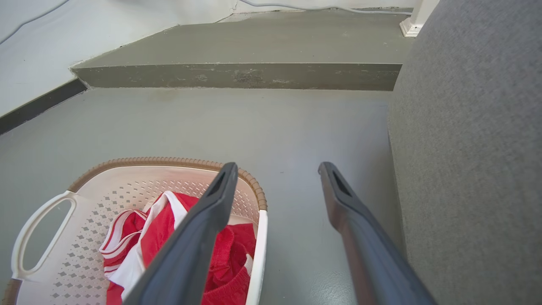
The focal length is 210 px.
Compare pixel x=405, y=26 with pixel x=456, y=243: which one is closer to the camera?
Pixel x=456, y=243 is closest.
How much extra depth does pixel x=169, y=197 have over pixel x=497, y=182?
6.4 in.
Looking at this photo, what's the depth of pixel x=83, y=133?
22.2 in.
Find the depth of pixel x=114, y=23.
It's about 24.4 in away.
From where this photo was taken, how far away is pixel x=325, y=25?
23.0 in, roughly.
